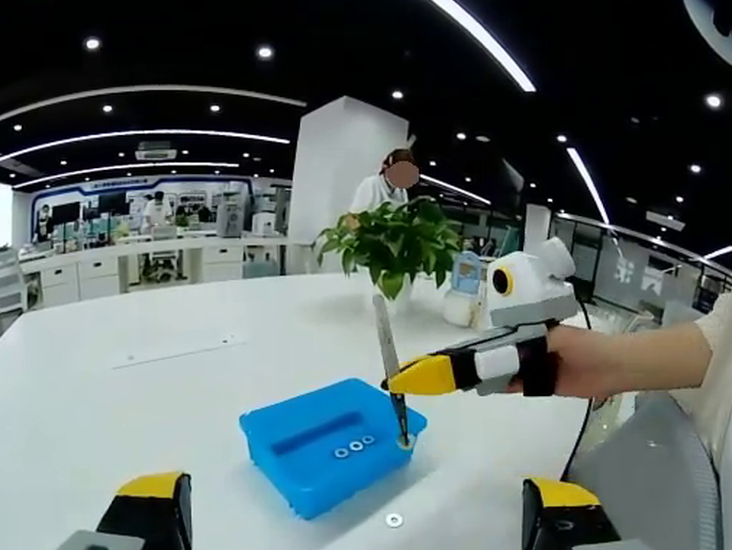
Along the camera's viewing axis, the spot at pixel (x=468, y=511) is 22.0 centimeters out.
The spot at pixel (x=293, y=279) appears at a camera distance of 118.4 centimeters.
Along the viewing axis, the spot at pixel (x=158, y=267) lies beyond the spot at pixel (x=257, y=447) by 366.7 centimeters.
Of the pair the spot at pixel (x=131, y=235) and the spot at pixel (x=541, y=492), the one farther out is the spot at pixel (x=131, y=235).
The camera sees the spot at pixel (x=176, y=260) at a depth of 405.7 centimeters.
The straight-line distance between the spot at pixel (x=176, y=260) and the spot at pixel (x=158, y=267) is 30.4 centimeters.
